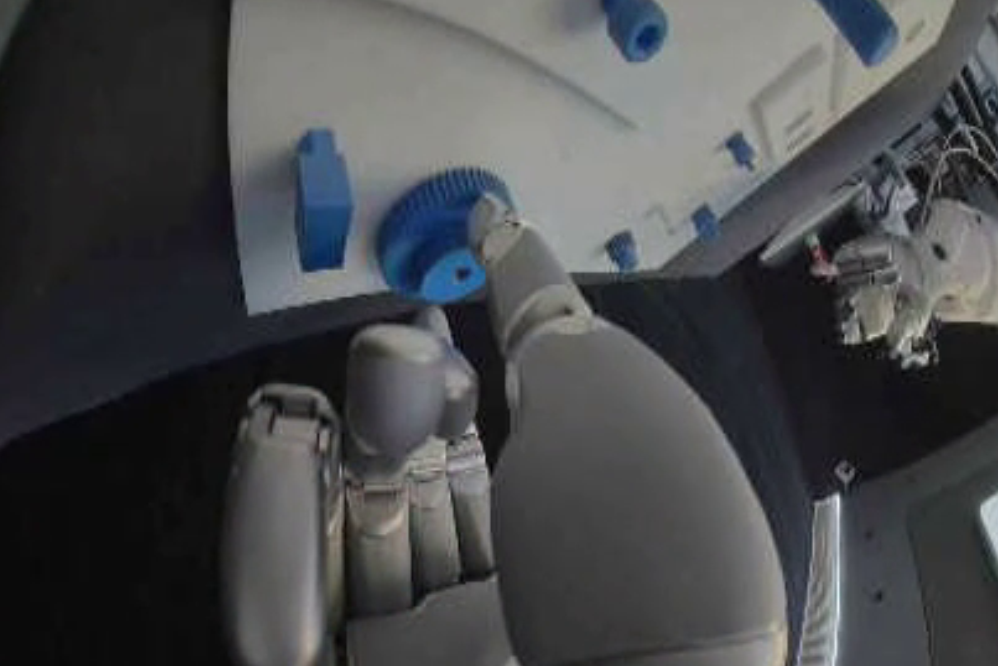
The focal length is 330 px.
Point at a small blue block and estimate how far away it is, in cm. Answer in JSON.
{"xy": [320, 199], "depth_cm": 6.5}
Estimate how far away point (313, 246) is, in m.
0.07
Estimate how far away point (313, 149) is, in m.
0.07
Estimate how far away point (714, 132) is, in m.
0.15
